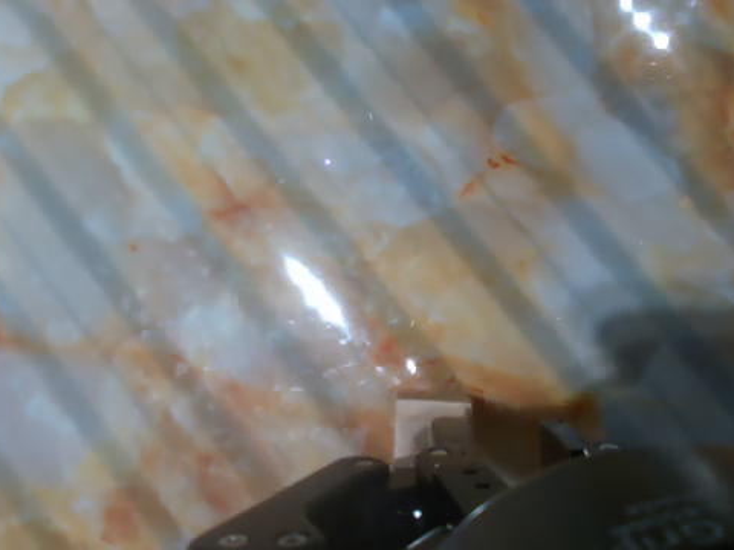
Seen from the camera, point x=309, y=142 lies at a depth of thirty-one centimetres.
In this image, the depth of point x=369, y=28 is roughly thirty-one centimetres.
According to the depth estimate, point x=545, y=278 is thirty centimetres from the camera.
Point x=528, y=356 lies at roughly twenty-nine centimetres from the camera.
